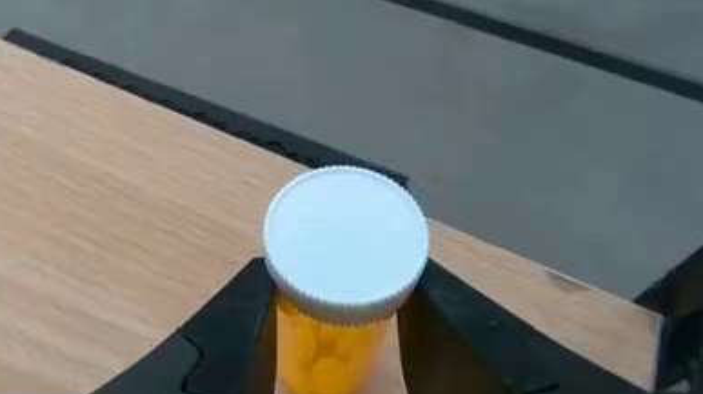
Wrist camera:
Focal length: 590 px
Operator: The orange bottle @ <327, 353> — depth, in mm?
Robot: 107
Operator: Estimate, in the real 3D scene, the distance from the orange bottle @ <327, 353> to point <564, 235>. I need it in mm.
Robot: 1294
Operator: Give the depth of point <40, 354> relative to the camera. I need it in mm.
Robot: 131
Operator: What distance separates point <564, 235> from the camera, in mm?
Robot: 1319
Operator: how far away is point <504, 207> from the camera in this shot
I need it in mm.
Robot: 1335
Operator: Along the viewing direction, how far away is point <362, 147>, in mm?
Robot: 1376
Operator: I'm wondering how far point <40, 354> is from point <362, 147>. I need it in mm.
Robot: 1258
